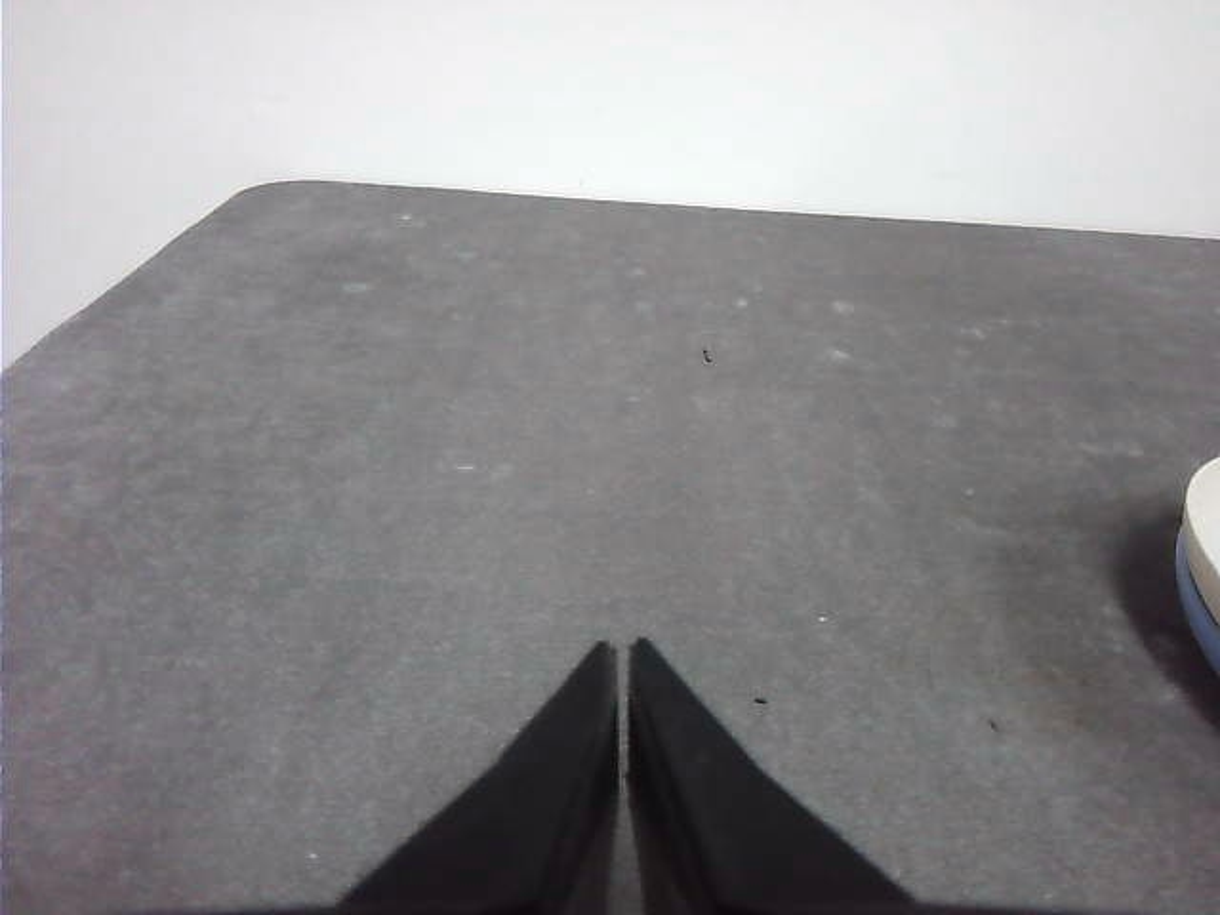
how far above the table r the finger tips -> approx. 0.114 m
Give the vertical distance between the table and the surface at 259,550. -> approx. 0.000 m
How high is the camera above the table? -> approx. 0.206 m
